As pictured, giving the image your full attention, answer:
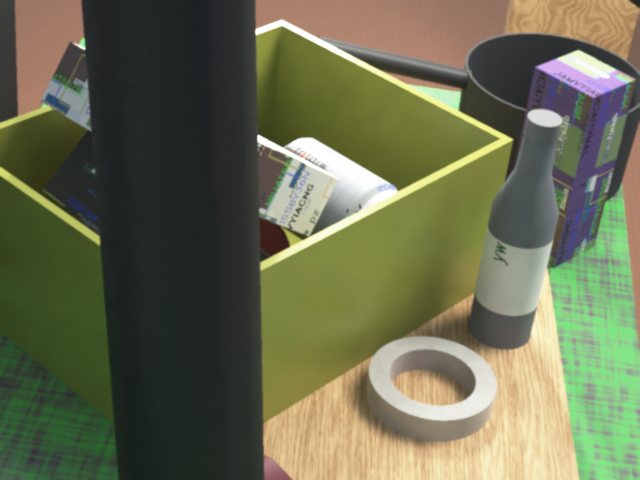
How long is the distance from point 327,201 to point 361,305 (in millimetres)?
99

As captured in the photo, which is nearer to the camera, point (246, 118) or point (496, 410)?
point (246, 118)

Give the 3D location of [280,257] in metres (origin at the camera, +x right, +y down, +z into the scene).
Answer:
(-0.031, 0.014, 1.094)

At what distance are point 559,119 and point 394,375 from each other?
269 mm

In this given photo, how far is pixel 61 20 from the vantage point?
3.162 m

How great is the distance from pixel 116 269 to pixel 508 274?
607 millimetres

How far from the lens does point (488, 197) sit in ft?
4.267

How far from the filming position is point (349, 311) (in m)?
1.207

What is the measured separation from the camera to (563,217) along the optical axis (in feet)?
4.545

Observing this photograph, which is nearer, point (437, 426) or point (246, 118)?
point (246, 118)

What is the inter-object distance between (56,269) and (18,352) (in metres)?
0.127

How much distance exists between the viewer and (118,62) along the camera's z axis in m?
0.656

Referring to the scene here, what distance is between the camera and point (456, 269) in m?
1.320

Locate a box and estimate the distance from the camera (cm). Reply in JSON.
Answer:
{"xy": [581, 142], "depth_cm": 133.6}

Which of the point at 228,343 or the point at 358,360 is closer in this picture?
the point at 228,343

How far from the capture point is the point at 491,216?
49.16 inches

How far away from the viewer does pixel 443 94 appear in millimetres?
1706

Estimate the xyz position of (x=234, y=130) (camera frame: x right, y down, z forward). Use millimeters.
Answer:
(-42, -53, 681)
